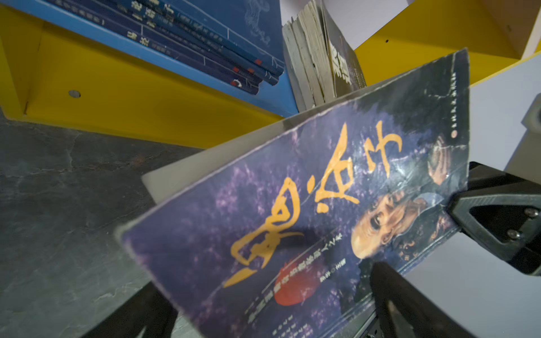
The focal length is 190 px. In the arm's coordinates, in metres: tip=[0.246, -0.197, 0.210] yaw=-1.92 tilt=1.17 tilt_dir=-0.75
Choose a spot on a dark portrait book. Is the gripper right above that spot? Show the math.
Dark portrait book: pixel (265, 234)
Where the gripper would land: (271, 276)
Gap right in the image ≈ -0.013 m
Gap up in the image ≈ 0.015 m
Image right, in the arm's axes = (cos(yaw), sin(yaw)) = (cos(-1.92), sin(-1.92)) = (-0.342, -0.940)
Image up, in the arm's axes = (-sin(yaw), cos(yaw)) = (0.940, -0.342)
Move = gap right × image right + gap up × image up = -0.013 × (-0.342, -0.940) + 0.015 × (0.940, -0.342) = (0.019, 0.007) m
New position = tip + move = (0.246, -0.197) + (0.019, 0.007) = (0.265, -0.190) m
Length of the move = √(0.019² + 0.007²) = 0.02025 m
Lined up (within 0.02 m)? 0.02025 ≥ 0.02, so no
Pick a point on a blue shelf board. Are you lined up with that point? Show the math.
Blue shelf board: pixel (275, 99)
Where the gripper would land: (271, 276)
Gap right in the image ≈ 0.054 m
Gap up in the image ≈ 0.206 m
Image right, in the arm's axes = (cos(yaw), sin(yaw)) = (cos(-1.92), sin(-1.92)) = (-0.342, -0.940)
Image up, in the arm's axes = (-sin(yaw), cos(yaw)) = (0.940, -0.342)
Move = gap right × image right + gap up × image up = 0.054 × (-0.342, -0.940) + 0.206 × (0.940, -0.342) = (0.175, -0.121) m
New position = tip + move = (0.246, -0.197) + (0.175, -0.121) = (0.421, -0.318) m
Length of the move = √(0.175² + (-0.121)²) = 0.213 m
Lined up (within 0.02 m)? 0.213 ≥ 0.02, so no
